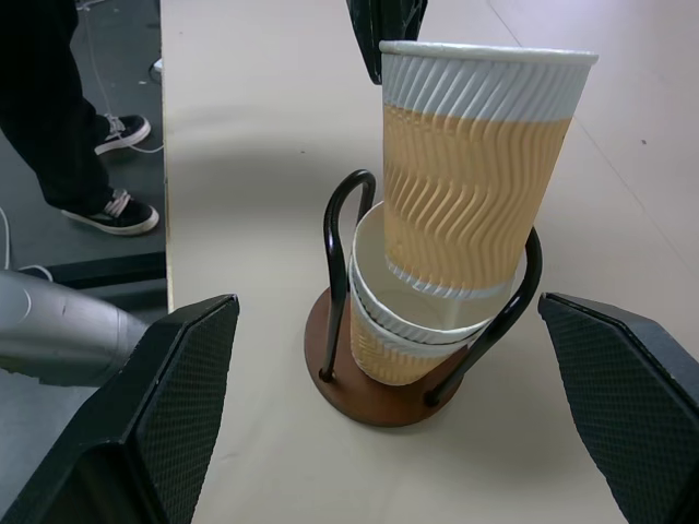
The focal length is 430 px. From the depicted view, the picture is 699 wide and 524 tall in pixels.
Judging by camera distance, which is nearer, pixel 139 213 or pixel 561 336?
pixel 561 336

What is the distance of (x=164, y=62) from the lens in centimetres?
40.8

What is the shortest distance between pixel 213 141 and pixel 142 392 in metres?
0.335

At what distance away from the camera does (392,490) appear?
23.9cm

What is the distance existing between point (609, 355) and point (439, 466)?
7.80 inches

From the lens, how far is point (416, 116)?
12.5 centimetres

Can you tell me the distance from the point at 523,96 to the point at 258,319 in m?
0.217

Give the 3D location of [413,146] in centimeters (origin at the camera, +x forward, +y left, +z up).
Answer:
(13.1, -2.1, 3.5)

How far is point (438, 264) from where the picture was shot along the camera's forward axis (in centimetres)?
15.2

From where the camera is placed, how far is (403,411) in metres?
0.256

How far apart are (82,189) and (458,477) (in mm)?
1187

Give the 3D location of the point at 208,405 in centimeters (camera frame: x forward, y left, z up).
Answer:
(8.0, 2.5, -2.7)

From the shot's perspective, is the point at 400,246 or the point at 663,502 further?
the point at 400,246

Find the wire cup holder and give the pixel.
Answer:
[376, 388]

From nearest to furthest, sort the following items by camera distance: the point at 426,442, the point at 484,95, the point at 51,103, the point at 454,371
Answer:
the point at 484,95 < the point at 454,371 < the point at 426,442 < the point at 51,103

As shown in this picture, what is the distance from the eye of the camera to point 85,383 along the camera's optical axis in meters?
0.476

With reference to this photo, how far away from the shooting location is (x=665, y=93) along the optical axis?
0.479 meters

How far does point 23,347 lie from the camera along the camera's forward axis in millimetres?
393
